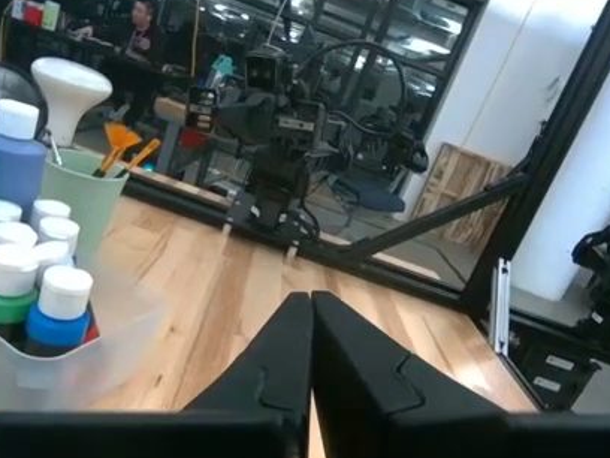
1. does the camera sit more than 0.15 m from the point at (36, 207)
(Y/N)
Y
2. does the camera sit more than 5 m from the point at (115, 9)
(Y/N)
N
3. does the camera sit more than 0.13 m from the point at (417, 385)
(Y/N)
N
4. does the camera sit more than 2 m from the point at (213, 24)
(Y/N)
Y
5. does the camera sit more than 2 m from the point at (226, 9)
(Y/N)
Y
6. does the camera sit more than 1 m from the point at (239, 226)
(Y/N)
N
